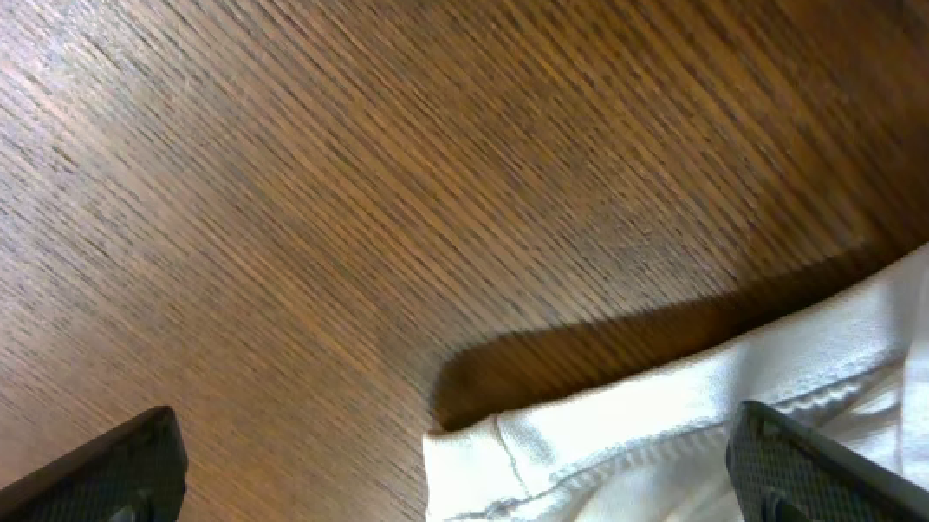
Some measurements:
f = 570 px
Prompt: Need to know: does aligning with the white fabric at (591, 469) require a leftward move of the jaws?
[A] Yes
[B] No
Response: B

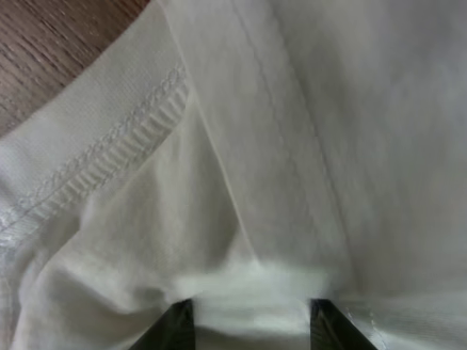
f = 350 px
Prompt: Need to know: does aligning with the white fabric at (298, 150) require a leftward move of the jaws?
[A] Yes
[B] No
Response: B

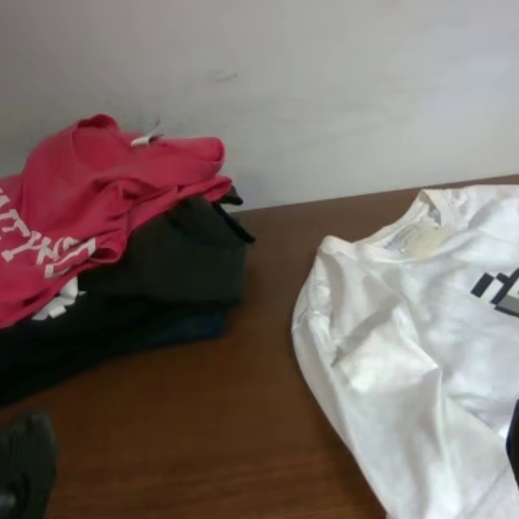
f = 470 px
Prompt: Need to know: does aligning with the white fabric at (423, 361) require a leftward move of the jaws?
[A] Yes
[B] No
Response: B

